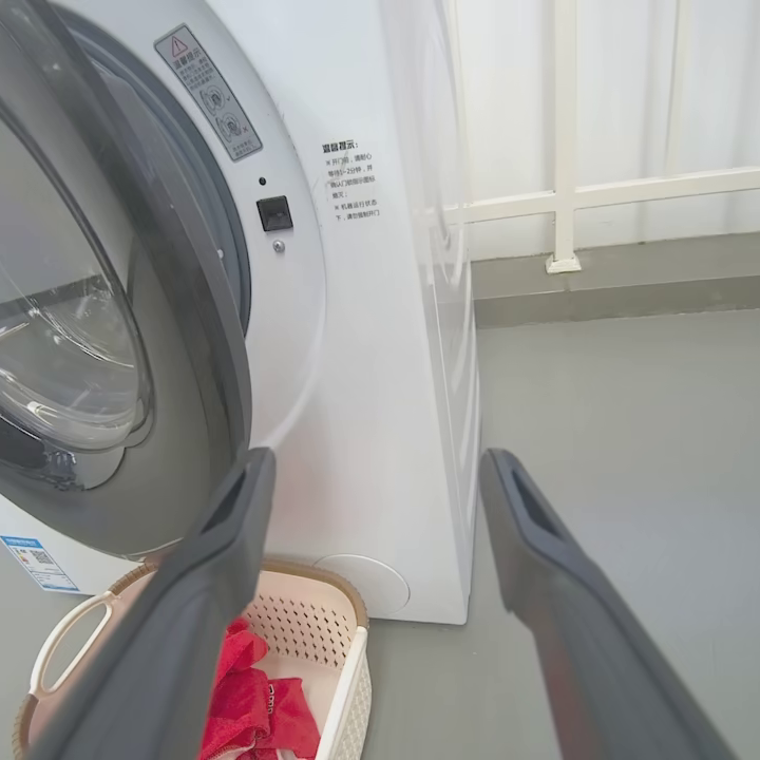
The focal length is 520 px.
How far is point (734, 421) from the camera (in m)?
0.74
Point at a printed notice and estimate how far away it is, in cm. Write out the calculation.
Position in the image: (348, 162)
Edge pixels: (346, 141), (356, 219)
Apparent size = sqrt((356 - 346)**2 + (219 - 141)**2) = 79 px
Actual size ~ 4.5 cm
Depth = focal length * actual size / apparent size = 520 * 4.5 / 79 = 29.6 cm
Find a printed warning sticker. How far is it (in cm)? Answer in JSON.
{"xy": [185, 56], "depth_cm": 30.3}
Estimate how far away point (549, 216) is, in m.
1.06
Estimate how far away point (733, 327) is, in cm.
97.0
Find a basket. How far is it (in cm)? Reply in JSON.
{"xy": [306, 610], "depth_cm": 48.7}
